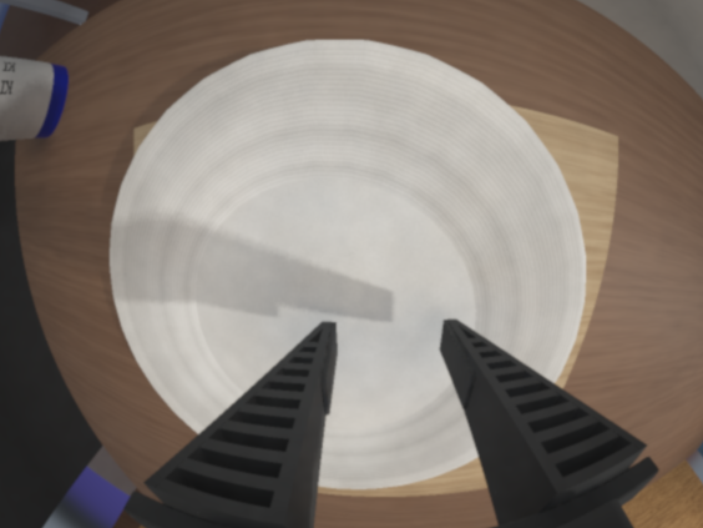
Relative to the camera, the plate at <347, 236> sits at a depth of 0.11 metres.
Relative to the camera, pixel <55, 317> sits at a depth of 0.16 metres.
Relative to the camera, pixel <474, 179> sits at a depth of 0.09 metres.
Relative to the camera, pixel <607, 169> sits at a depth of 0.09 metres.
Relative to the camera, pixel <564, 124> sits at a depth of 0.09 metres.
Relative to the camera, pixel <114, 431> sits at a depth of 0.21 metres.
